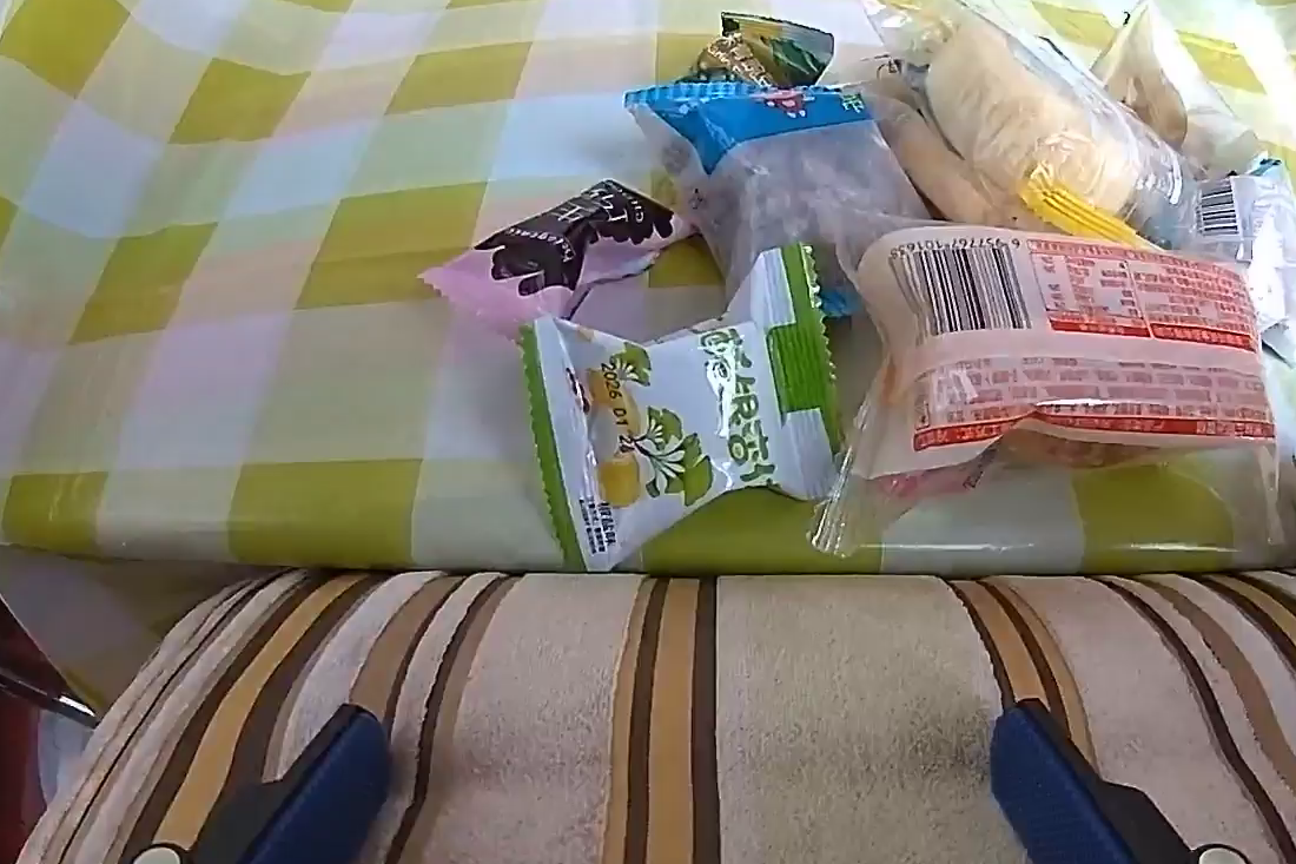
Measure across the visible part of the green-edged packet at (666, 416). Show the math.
Real size ~ 6.8 cm
Endpoints: (538, 454), (832, 367)
Size in the image = sqrt((832 - 538)**2 + (454 - 367)**2) = 307 px
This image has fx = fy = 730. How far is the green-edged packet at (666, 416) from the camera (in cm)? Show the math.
Distance = focal length * real size / size in the image = 730 * 6.8 / 307 = 16.2 cm
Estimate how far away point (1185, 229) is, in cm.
17.8
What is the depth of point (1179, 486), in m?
0.179
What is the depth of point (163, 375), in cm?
19.1
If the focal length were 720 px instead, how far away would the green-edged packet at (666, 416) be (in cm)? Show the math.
Distance = focal length * real size / size in the image = 720 * 6.8 / 307 = 15.9 cm
